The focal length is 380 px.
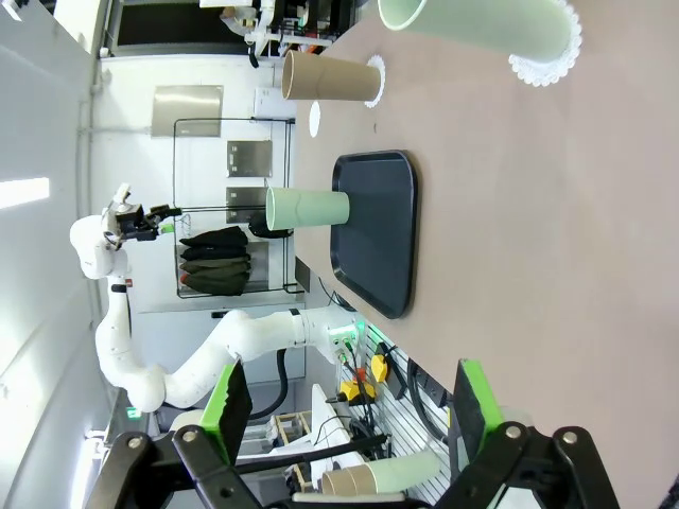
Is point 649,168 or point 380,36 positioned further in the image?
point 380,36

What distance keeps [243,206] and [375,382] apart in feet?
11.99

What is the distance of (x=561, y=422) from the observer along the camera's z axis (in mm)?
301

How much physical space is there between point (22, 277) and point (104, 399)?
2370 millimetres

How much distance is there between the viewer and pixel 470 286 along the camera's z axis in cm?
43.6

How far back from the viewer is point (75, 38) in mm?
2829

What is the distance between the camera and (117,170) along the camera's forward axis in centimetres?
375.9

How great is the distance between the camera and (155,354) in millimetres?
4059

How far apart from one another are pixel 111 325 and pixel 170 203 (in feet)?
11.49

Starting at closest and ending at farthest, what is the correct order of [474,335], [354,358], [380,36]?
[474,335]
[380,36]
[354,358]

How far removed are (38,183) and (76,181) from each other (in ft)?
3.29

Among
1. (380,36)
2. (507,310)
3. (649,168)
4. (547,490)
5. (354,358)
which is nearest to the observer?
(547,490)

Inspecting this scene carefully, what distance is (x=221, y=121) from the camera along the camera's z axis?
4.03m

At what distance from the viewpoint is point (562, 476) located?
3.30 inches

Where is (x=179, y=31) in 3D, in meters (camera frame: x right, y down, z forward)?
(-1.916, -2.827, 3.673)

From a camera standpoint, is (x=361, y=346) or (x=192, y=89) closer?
(x=361, y=346)

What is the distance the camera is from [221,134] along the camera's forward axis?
13.335ft

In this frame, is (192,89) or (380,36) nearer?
(380,36)

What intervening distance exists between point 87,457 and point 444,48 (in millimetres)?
4210

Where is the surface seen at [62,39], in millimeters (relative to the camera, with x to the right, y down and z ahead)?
(-2476, -2036, 2301)

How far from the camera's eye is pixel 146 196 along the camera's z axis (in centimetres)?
394.3

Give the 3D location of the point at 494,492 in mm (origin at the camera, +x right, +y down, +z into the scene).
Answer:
(37, 54, 76)

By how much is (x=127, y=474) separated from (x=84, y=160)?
14.567ft
